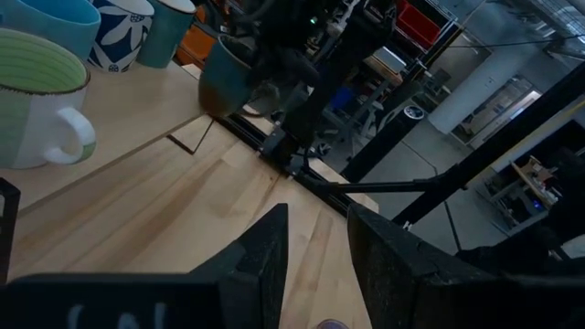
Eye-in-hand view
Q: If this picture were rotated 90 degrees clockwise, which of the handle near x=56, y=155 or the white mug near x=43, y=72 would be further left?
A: The handle.
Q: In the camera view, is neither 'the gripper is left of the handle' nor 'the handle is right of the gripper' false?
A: No.
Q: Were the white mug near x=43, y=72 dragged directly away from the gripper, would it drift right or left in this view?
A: Left.
